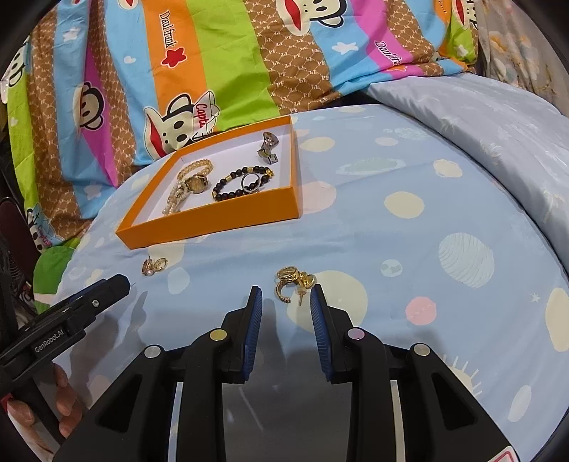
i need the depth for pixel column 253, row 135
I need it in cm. Estimated at 31.9 centimetres.
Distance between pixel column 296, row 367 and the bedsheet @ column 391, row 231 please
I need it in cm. Best guess: 11.2 centimetres.
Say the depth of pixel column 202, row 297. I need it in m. The camera is 0.151 metres from pixel column 202, row 297.
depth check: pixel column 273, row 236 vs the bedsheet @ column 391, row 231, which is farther Pixel column 273, row 236.
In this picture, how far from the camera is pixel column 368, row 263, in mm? About 136 millimetres from the camera.
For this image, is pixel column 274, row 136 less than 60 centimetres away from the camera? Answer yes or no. Yes
